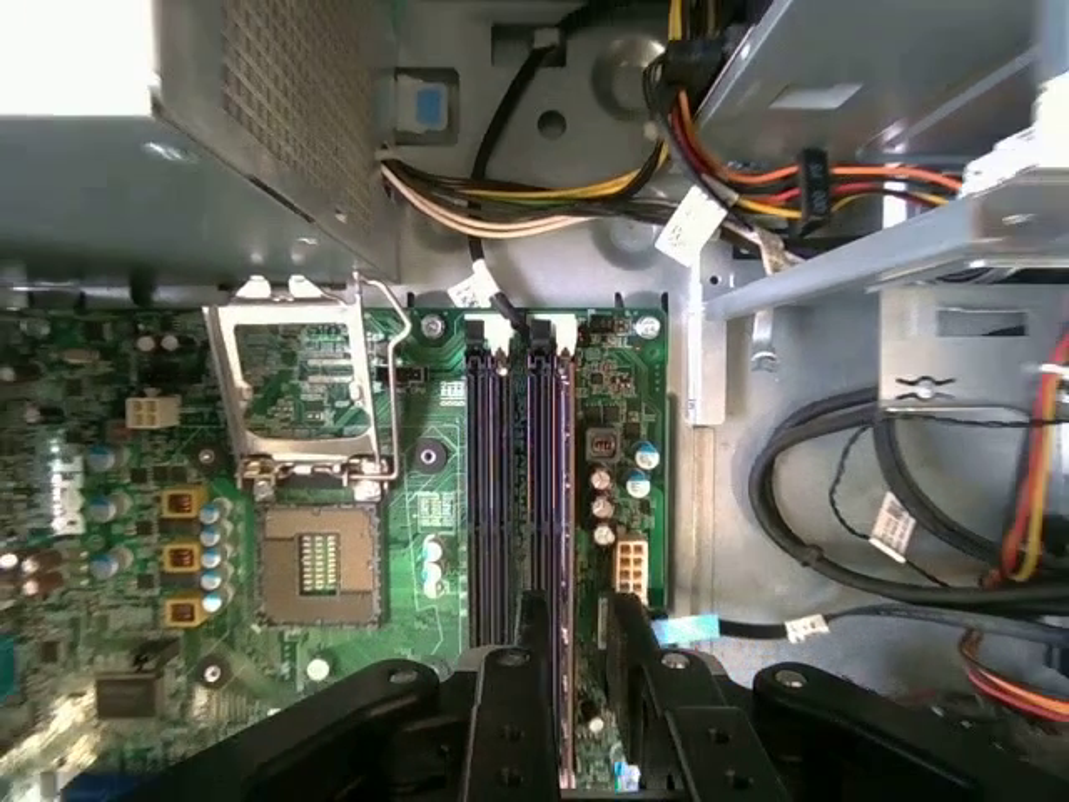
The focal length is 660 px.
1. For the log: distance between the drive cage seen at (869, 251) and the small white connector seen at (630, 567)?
5.1 inches
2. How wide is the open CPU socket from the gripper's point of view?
1.6 inches
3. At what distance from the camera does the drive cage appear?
4.6 inches
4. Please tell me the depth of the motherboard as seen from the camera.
8.8 inches
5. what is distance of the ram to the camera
8.3 inches
